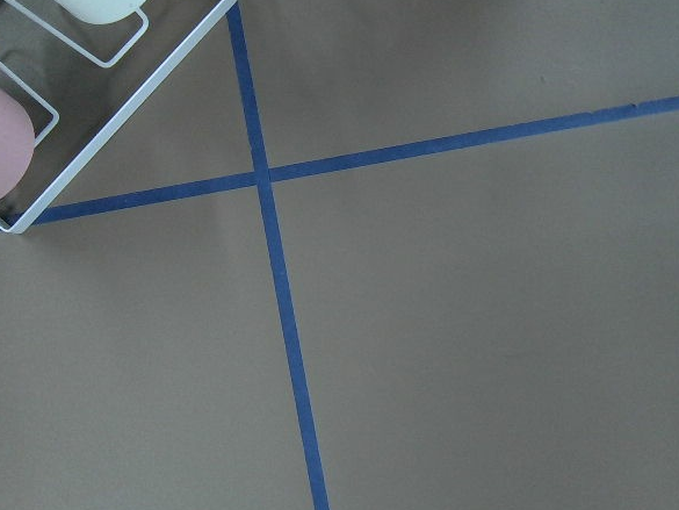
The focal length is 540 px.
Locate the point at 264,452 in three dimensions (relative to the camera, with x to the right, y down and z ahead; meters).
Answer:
(-0.052, 0.136, 0.369)

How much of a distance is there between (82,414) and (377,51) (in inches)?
12.77

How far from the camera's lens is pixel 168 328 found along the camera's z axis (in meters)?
0.372

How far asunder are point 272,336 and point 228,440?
0.078 metres

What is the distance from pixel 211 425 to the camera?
36.9cm

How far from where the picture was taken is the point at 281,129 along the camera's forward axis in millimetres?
380

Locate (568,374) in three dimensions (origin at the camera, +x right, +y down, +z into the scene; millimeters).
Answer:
(159, 83, 374)

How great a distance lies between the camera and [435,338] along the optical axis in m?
0.374

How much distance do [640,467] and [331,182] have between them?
0.293m

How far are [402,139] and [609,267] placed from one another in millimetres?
171

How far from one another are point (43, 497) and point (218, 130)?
280mm

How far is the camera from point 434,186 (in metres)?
0.379

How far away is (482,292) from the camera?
0.376 metres

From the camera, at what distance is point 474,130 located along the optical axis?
38.1 cm

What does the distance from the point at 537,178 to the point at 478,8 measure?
0.418ft

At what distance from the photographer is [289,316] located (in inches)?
14.72

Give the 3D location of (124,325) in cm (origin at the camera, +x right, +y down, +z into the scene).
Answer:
(-14.8, 4.9, 37.2)

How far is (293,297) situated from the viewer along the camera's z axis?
0.375 m
